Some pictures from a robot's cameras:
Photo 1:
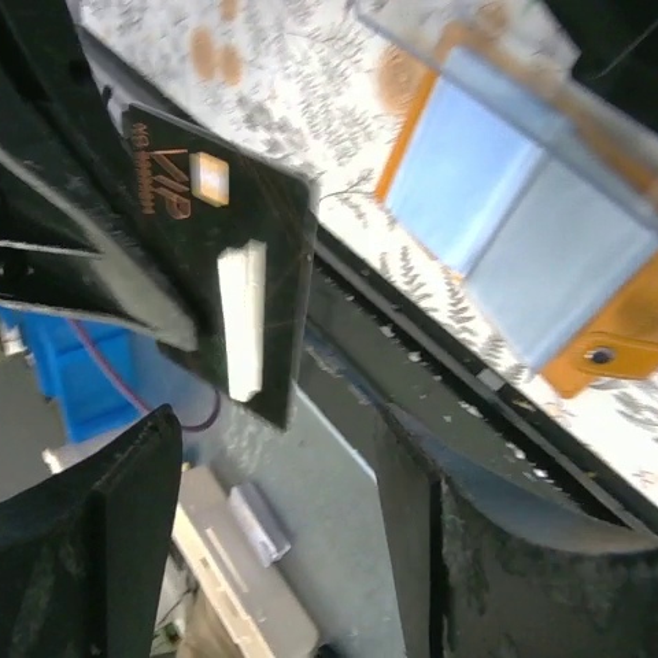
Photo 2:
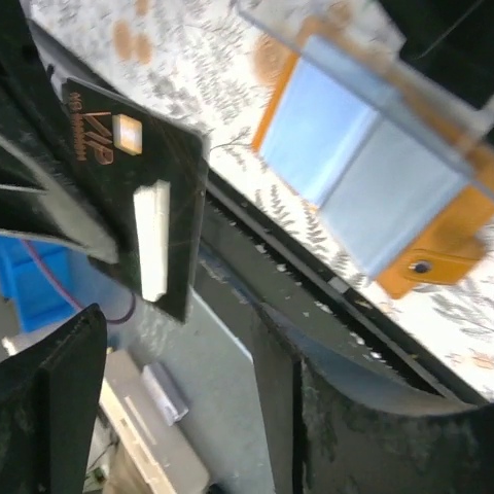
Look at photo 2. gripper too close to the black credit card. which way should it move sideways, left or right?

right

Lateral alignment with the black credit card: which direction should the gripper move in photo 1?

left

